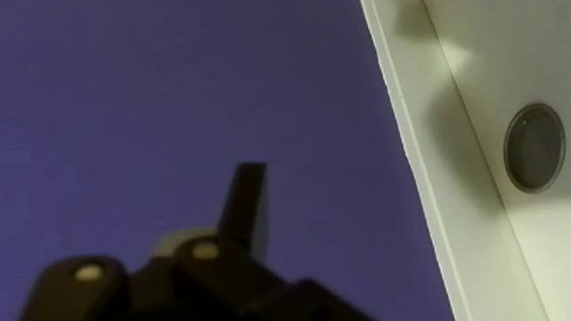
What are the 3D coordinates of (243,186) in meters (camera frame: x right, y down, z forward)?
(-0.009, 0.006, 0.145)

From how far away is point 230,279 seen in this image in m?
0.109

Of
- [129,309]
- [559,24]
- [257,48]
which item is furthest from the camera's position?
[257,48]

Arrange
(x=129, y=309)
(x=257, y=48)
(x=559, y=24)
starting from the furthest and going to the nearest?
(x=257, y=48)
(x=559, y=24)
(x=129, y=309)

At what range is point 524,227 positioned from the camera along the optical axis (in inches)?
17.79

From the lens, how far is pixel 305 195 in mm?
436

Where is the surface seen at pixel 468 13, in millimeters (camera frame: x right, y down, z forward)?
(152, -122, 524)

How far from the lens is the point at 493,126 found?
0.488 meters

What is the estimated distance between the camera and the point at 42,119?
413mm

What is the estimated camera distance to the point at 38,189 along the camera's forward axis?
1.254 feet

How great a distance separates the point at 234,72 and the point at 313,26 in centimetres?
10.7

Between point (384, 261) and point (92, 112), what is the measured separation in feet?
0.699

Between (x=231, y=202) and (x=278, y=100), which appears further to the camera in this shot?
(x=278, y=100)

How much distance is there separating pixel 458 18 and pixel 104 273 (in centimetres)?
48.9

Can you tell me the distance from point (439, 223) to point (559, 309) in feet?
0.304

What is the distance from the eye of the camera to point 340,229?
0.428m

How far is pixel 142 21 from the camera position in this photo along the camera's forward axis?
498 mm

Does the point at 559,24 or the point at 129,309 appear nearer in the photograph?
the point at 129,309

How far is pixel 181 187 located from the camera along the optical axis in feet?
1.347

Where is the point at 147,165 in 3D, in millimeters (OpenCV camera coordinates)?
(-87, 3, 414)

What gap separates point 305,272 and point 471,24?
259 mm

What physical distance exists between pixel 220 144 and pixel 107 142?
0.074m
